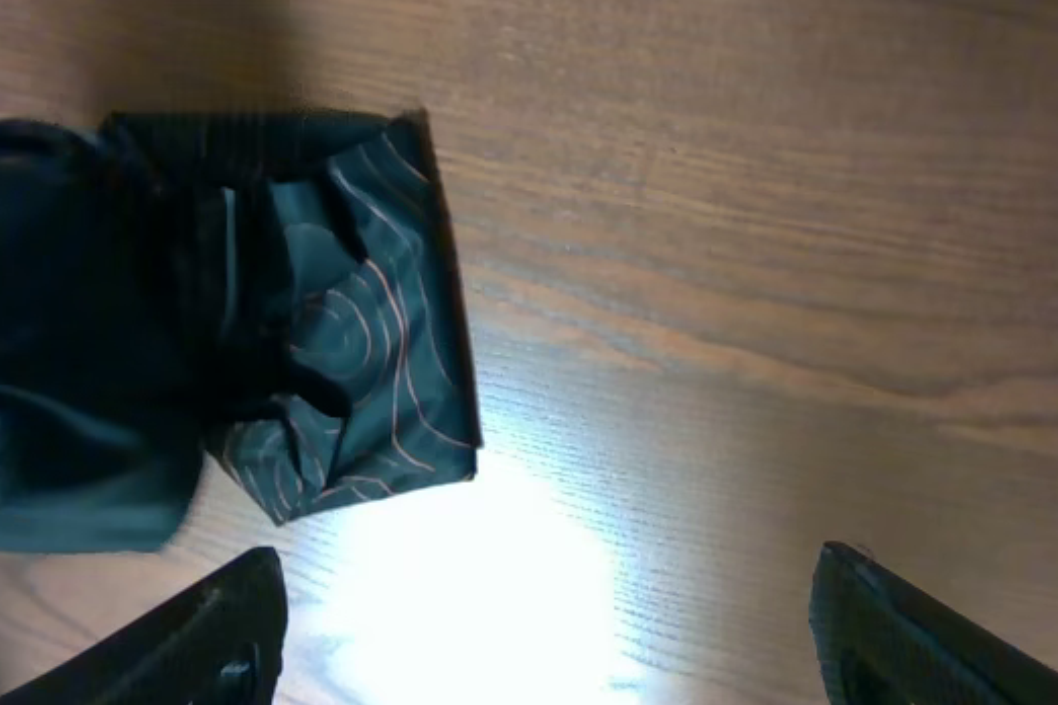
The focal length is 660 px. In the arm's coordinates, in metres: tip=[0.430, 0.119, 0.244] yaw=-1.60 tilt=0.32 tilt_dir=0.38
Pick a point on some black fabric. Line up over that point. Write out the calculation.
Black fabric: at (254, 211)
Where the gripper would land: (609, 359)
Gap right in the picture ≈ -0.188 m
Gap up in the picture ≈ 0.076 m
Picture right, in the arm's axes = (cos(yaw), sin(yaw)) = (cos(-1.60), sin(-1.60)) = (-0.029, -1.000)
Picture up, in the arm's axes = (-sin(yaw), cos(yaw)) = (1.000, -0.029)
Move = gap right * picture right + gap up * picture up = -0.188 * (-0.029, -1.000) + 0.076 * (1.000, -0.029) = (0.081, 0.186) m
Goal = tip + move = (0.430, 0.119) + (0.081, 0.186) = (0.511, 0.305) m
Distance to move = sqrt(0.081^2 + 0.186^2) = 0.203 m
Lined up to begin with (within 0.02 m)? 0.203 >= 0.02, so no
